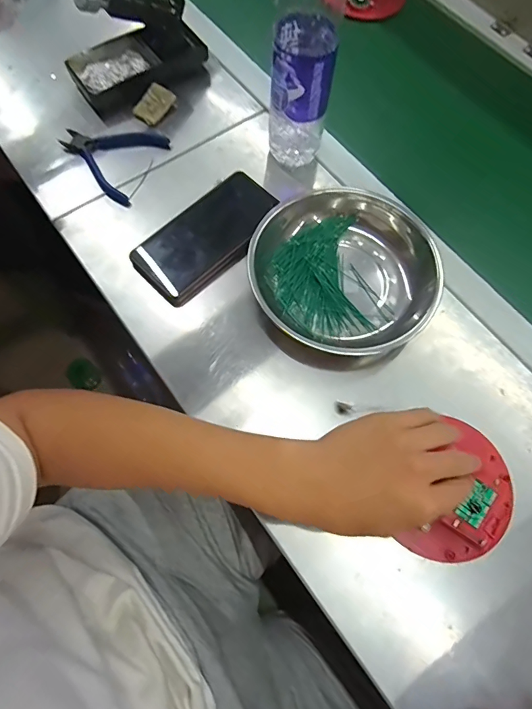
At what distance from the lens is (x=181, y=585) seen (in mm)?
454

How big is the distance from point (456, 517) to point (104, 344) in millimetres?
1068

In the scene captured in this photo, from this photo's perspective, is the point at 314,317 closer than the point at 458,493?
No

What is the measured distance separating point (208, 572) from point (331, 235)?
0.392 m

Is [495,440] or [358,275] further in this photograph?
[358,275]

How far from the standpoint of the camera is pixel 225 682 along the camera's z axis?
405 millimetres

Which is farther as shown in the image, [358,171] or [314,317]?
[358,171]

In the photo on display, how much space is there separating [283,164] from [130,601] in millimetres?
491

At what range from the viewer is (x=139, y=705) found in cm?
31.9

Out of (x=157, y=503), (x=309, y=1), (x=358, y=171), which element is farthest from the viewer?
(x=358, y=171)

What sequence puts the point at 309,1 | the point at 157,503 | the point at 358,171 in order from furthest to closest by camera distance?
the point at 358,171 > the point at 157,503 > the point at 309,1

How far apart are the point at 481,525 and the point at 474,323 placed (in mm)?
200

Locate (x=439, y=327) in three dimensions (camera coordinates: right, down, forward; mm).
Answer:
(178, -27, 434)

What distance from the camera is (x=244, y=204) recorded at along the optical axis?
46.4 cm

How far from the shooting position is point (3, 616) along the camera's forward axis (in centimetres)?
26.1

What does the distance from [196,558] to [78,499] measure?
14.9 cm

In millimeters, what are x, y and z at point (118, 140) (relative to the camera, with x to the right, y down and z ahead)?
(-180, -261, 517)

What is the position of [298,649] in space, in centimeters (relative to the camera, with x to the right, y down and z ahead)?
(3.7, 33.7, 48.4)

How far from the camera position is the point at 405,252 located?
0.421 m

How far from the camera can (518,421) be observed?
403 millimetres

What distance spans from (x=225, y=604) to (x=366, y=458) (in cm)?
28.4

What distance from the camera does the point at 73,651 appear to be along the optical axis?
285mm

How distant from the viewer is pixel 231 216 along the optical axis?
1.515ft
